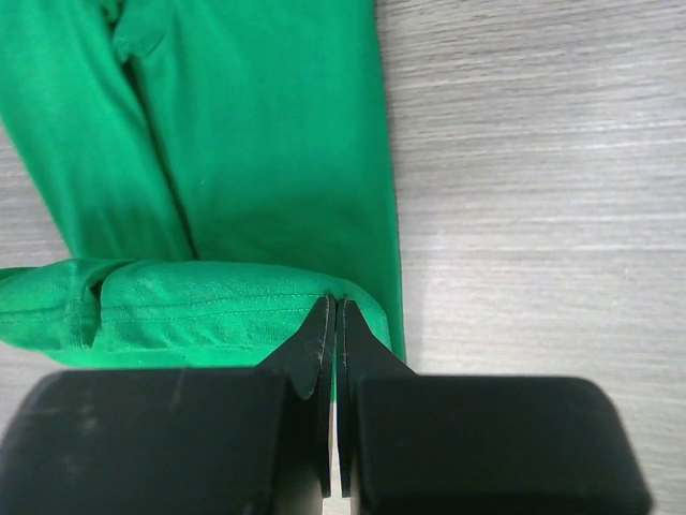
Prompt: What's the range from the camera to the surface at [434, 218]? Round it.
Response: 8 in

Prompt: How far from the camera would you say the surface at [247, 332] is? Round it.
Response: 7 in

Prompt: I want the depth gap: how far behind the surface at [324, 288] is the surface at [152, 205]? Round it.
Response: 3 in

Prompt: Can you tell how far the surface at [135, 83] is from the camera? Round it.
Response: 8 in

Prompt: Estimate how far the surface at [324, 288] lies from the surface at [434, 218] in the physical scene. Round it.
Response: 3 in

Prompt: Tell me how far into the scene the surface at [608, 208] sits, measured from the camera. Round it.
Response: 7 in

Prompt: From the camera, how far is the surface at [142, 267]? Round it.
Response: 8 in

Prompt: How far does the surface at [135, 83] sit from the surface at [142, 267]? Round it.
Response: 4 in

